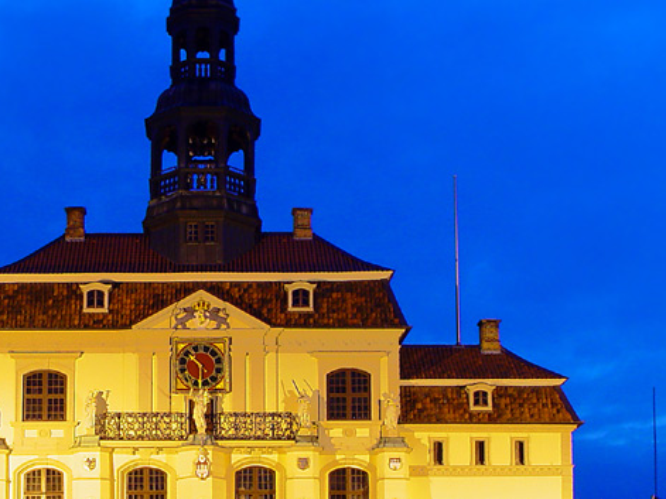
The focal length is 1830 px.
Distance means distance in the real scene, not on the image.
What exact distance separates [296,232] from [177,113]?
7191 mm

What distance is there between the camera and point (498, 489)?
7356cm

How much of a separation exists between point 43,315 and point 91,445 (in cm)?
577

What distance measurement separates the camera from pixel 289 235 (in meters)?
78.9

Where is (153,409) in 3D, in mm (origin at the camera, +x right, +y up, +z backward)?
(-7014, -6254, -71286)

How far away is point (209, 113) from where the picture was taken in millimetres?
78063

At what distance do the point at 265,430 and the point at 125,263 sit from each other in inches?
399

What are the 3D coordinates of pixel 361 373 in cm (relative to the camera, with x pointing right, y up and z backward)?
(111, -492, -7251)

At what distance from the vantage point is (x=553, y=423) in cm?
7374

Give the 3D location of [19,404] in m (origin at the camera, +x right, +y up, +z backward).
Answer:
(-12.35, -6.12, -71.38)

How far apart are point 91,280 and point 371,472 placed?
13.5 m

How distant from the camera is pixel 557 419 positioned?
73754mm

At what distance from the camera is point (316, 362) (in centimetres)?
7245

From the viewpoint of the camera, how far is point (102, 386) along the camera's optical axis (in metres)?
71.7

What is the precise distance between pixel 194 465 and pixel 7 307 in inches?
390

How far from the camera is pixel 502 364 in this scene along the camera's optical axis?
7578cm

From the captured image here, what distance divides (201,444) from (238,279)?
24.1ft

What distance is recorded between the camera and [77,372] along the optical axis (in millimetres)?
71837
